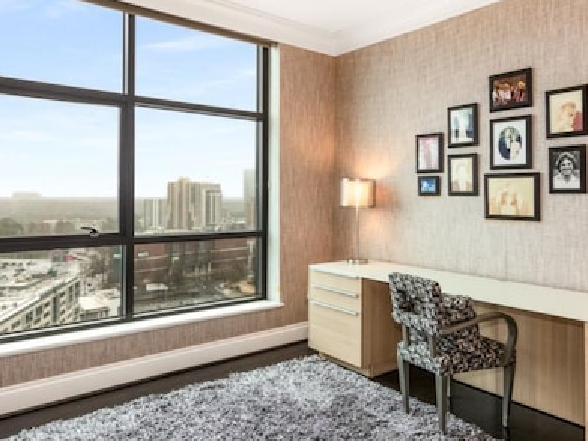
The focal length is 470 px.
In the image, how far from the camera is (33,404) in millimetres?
3064

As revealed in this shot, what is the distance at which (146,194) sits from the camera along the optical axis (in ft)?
11.9

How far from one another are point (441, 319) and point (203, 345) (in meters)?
2.01

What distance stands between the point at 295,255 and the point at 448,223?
1435 millimetres

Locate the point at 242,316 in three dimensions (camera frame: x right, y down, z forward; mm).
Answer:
(-407, 785, 3977)

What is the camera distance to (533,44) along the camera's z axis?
2.82 metres

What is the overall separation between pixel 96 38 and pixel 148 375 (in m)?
2.40

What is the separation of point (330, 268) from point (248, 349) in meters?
0.99

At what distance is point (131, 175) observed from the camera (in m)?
3.52

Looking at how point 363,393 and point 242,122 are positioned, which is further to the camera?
point 242,122

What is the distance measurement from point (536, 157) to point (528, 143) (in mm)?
99

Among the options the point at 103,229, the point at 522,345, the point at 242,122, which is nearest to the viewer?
the point at 522,345

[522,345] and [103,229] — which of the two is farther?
[103,229]

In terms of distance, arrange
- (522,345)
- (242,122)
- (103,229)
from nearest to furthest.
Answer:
1. (522,345)
2. (103,229)
3. (242,122)

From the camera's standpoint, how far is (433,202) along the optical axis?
352 centimetres

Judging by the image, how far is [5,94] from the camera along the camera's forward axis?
3056mm

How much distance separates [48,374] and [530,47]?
3.67 meters

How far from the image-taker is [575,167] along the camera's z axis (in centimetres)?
264

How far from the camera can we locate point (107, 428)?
2752mm

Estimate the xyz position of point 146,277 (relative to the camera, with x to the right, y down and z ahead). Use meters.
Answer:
(-1.09, 0.42, 3.66)

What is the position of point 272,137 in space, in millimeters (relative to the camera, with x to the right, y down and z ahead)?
(-175, -736, 4149)

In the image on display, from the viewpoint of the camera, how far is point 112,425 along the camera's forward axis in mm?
2784

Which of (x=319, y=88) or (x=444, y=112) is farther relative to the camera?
(x=319, y=88)
